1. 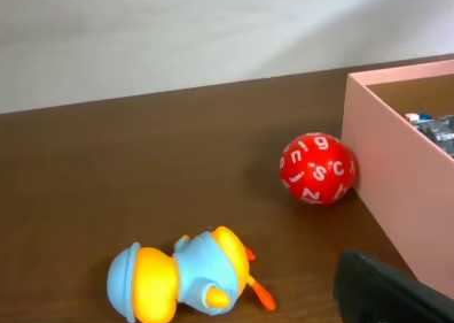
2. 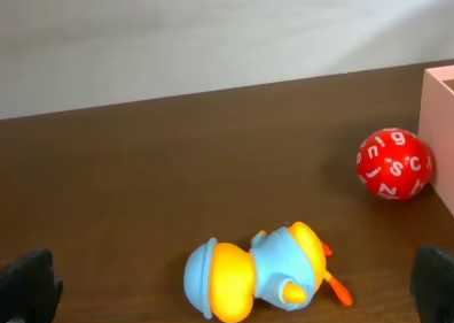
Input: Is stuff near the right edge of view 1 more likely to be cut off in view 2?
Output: Yes.
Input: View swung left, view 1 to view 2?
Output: Yes.
